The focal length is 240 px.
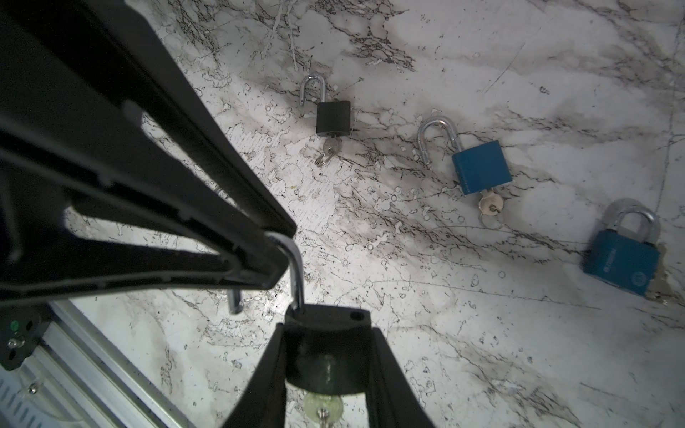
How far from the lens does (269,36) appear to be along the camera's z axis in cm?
25.0

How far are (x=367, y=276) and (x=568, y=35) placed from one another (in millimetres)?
266

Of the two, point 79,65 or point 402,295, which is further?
point 402,295

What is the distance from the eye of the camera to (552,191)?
0.661 feet

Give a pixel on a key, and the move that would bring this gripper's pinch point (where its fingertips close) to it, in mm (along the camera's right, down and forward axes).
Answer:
(328,149), offset (-3, -101, 136)

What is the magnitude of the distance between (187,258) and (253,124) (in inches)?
7.86

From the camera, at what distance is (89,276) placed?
0.212 ft

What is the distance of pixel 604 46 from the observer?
0.20 metres

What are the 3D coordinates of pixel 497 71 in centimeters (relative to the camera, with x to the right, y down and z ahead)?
(14.9, -11.3, 21.5)

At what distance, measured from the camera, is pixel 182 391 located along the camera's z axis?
23.4 centimetres

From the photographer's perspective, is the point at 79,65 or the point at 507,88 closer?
the point at 79,65

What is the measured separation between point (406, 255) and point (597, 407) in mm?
177

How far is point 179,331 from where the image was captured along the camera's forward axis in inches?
9.42

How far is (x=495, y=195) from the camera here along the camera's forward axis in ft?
0.66

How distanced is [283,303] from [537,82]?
29.5 centimetres

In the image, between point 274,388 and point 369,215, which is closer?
point 274,388

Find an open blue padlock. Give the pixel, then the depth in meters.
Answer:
(480, 168), 0.198 meters

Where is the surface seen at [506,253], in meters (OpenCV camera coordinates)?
(0.148, 0.038, 0.203)

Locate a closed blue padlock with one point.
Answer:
(622, 262)

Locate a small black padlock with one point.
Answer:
[325,355]

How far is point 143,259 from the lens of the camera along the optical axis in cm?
7.0
